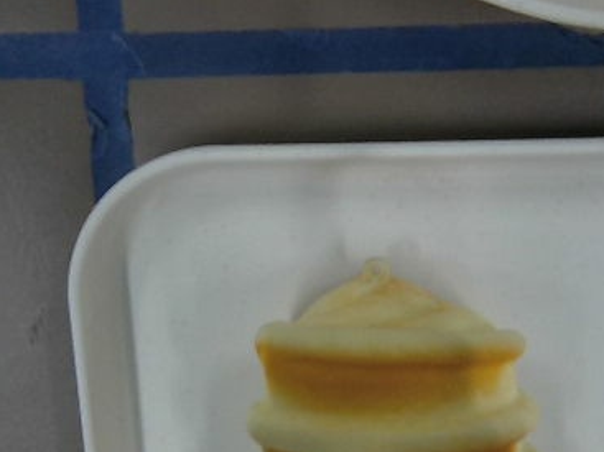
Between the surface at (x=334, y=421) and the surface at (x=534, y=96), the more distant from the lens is the surface at (x=534, y=96).
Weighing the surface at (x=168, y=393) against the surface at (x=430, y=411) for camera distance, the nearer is the surface at (x=430, y=411).
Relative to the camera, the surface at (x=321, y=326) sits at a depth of 16 cm.
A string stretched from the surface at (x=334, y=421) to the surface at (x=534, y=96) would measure 9 cm.
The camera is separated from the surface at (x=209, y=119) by 18 cm.
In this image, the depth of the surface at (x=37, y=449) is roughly 19 cm.
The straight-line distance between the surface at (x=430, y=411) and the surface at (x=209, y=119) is 8 cm.
